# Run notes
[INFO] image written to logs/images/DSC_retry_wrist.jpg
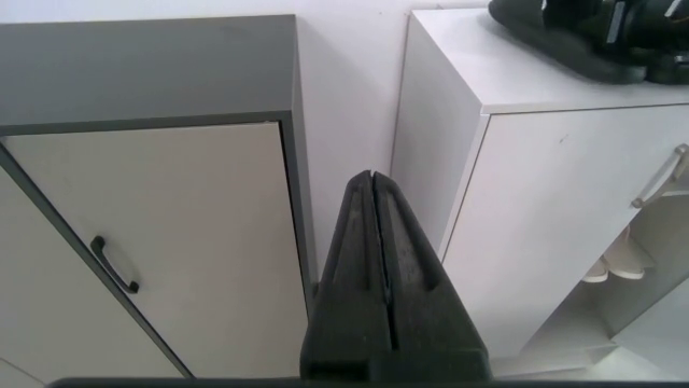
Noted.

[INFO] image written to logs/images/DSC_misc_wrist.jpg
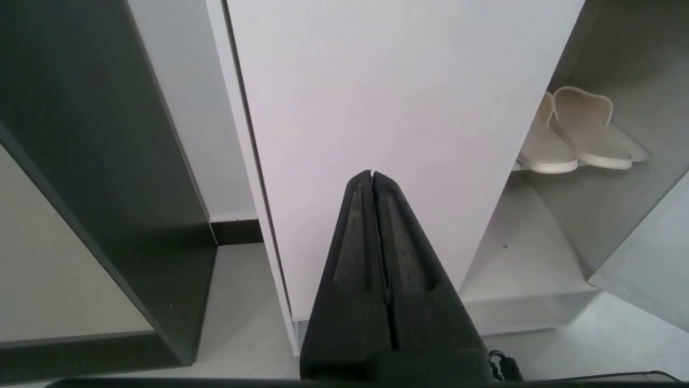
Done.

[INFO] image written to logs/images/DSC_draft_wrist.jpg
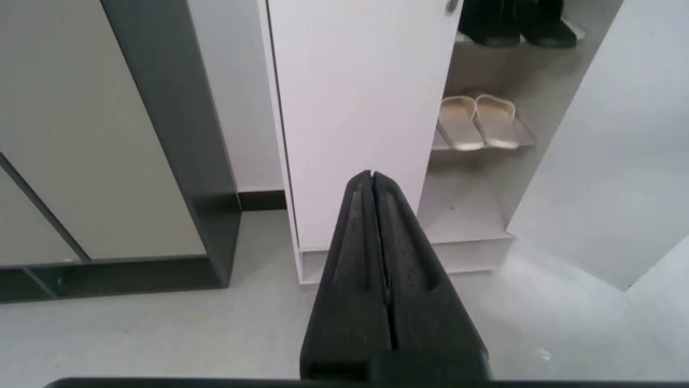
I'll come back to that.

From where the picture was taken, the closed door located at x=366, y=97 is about 47.5 cm away.
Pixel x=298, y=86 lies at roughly 45.7 cm from the camera.
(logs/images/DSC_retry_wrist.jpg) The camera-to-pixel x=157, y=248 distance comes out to 37.6 cm.
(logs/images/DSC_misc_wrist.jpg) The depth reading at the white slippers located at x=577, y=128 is 42.4 cm.
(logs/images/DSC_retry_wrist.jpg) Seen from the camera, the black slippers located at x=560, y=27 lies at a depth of 32.9 cm.
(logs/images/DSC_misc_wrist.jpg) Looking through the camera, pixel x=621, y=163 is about 37.8 cm away.
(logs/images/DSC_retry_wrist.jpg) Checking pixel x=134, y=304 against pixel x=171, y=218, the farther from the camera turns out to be pixel x=134, y=304.
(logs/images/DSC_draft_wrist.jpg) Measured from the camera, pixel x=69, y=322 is 70.1 cm away.
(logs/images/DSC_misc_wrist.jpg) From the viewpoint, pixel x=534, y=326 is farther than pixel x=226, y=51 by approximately 34.6 cm.
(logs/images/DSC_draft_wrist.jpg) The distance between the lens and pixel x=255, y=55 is 67.1 cm.
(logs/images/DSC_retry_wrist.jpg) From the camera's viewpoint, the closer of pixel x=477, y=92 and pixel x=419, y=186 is pixel x=477, y=92.
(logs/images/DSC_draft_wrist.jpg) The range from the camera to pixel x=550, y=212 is 63.1 cm.
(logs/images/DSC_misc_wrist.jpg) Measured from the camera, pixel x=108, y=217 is 35.4 cm away.
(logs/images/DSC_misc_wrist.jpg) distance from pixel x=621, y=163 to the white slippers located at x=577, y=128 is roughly 6.8 cm
